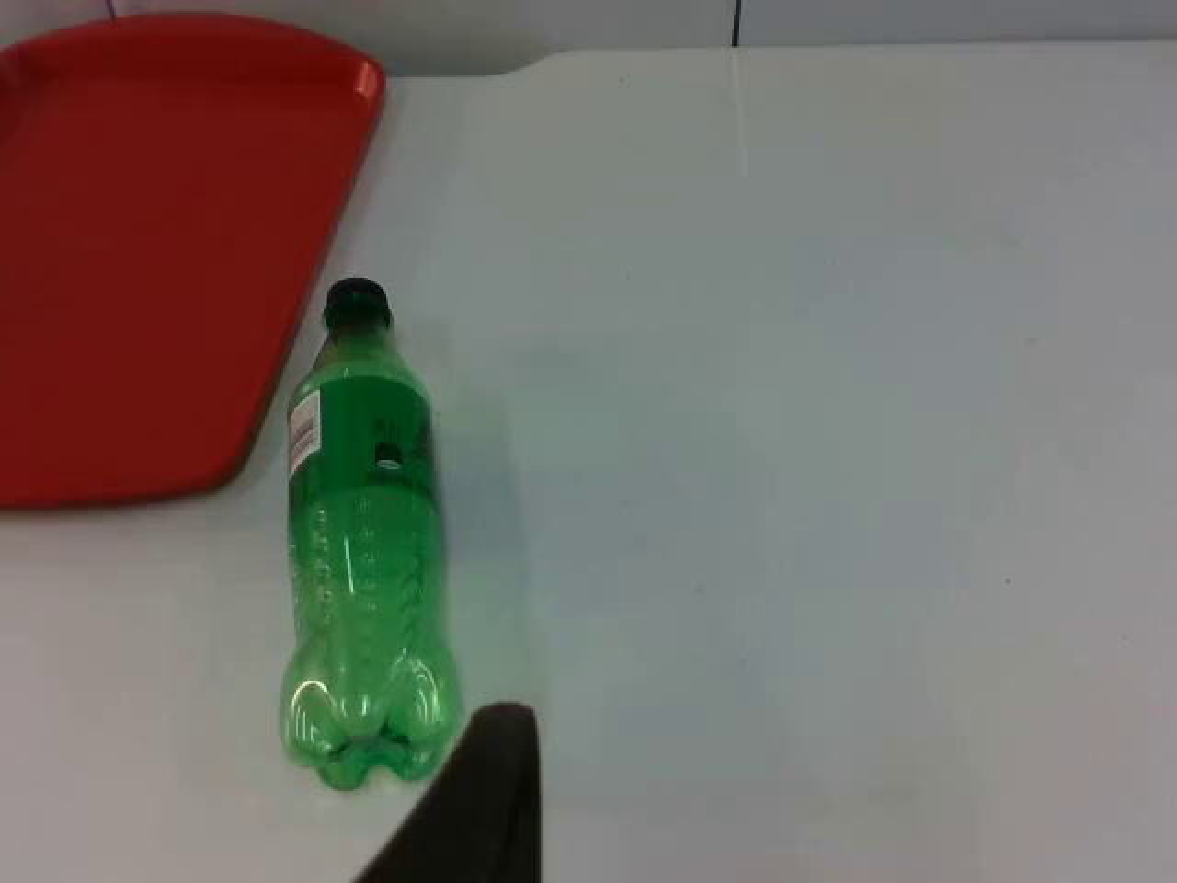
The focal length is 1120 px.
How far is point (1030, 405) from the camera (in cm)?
51.6
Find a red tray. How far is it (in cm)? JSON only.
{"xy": [181, 151], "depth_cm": 65.5}
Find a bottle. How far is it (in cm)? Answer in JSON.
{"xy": [370, 688], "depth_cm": 38.2}
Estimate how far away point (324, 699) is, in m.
0.381
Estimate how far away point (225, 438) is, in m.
0.510
